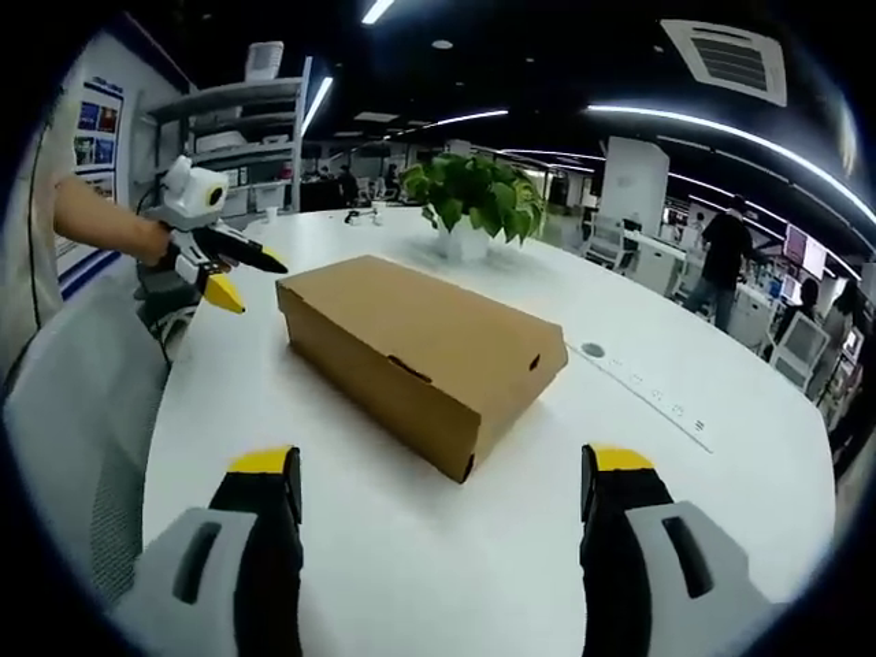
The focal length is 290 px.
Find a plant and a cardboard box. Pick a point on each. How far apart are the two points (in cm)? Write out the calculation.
Plant: at (500, 199), depth ≈ 59.3 cm
Cardboard box: at (445, 363), depth ≈ 20.4 cm
Gap across the image ≈ 33.4 cm
Depth gap = 59.3 - 20.4 = 38.9 cm
Total distance = √(gap across the image² + depth gap²) = √(33.4² + 38.9²) = 51.3 cm
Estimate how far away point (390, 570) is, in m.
0.138
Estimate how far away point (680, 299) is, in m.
2.020
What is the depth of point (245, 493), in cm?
6.4
